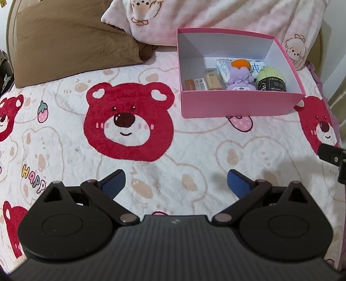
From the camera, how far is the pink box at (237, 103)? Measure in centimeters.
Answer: 31.3 cm
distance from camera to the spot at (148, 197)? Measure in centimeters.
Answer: 29.6 cm
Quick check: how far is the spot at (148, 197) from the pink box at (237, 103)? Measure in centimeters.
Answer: 26.0 cm
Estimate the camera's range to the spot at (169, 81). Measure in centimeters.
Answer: 41.0 cm
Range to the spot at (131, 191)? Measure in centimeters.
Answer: 30.2 cm
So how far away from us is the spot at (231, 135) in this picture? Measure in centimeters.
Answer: 35.1 cm
